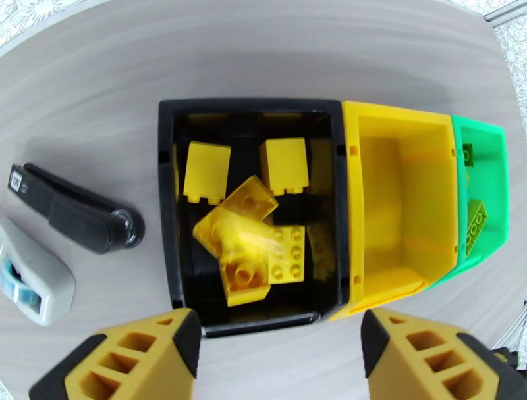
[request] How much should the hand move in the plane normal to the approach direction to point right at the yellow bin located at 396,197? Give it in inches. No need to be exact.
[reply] 5 in right and 2 in down
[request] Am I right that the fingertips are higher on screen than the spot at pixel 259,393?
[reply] yes
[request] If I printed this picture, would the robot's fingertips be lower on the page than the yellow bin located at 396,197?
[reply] yes
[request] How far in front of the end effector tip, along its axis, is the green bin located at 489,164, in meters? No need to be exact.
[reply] 0.18 m
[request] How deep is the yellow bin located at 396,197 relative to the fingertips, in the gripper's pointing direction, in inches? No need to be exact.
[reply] 7 in
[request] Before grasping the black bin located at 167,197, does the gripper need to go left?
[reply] yes
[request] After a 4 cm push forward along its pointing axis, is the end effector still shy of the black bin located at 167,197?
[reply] yes
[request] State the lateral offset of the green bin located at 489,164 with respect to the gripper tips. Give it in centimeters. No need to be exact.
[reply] 27 cm right
